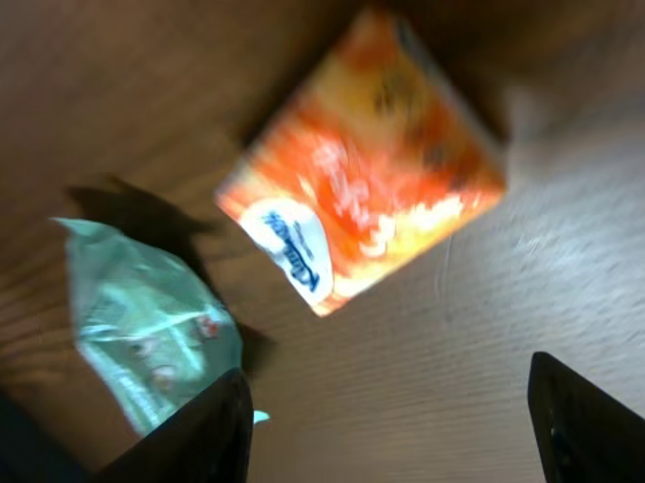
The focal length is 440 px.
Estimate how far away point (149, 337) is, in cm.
15.9
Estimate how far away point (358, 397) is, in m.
0.198
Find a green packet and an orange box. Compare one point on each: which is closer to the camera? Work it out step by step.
Green packet: pixel (147, 329), depth ≈ 15.5 cm
Orange box: pixel (362, 167), depth ≈ 10.8 cm
Depths: 10.8 < 15.5
Closer: orange box
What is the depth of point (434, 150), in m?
0.104
